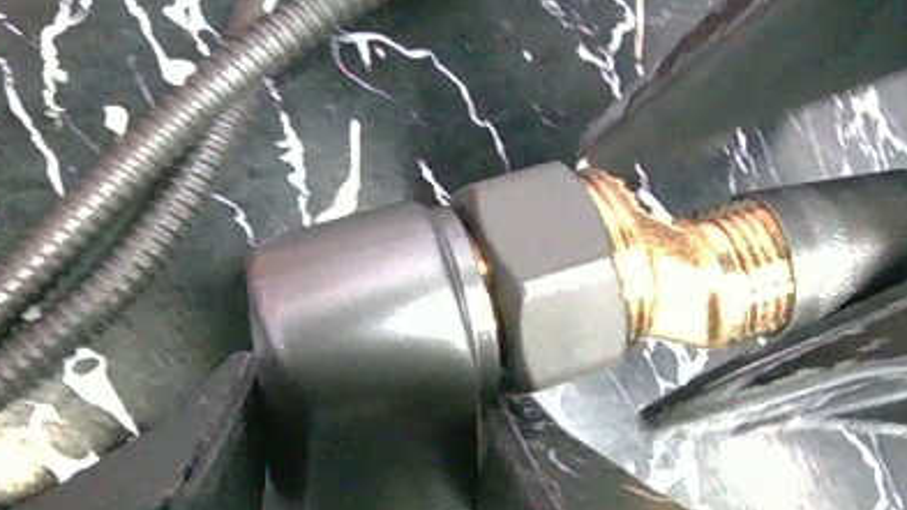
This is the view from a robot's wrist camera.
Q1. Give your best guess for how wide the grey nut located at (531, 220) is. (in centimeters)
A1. Roughly 1.5 cm

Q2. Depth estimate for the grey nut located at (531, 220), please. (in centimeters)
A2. Roughly 11.2 cm

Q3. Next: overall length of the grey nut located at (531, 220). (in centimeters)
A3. Roughly 2.7 cm

